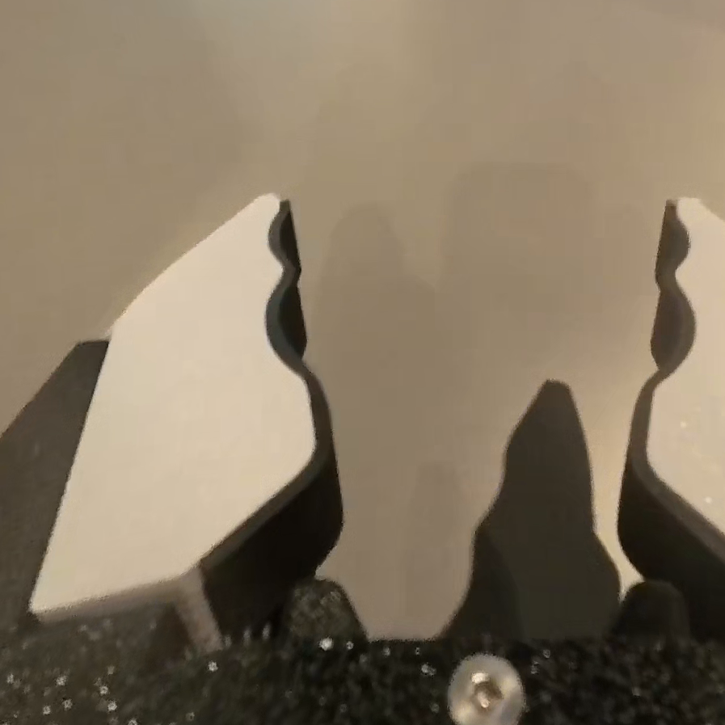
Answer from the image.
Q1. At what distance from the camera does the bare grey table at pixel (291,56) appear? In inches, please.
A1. 10.0

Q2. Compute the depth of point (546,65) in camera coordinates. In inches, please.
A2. 9.3

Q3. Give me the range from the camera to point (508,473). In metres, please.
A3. 0.174

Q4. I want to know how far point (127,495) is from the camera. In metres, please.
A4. 0.078

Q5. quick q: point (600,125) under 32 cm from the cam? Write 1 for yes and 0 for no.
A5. 1

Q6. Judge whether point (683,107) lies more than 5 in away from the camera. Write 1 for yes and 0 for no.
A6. 1

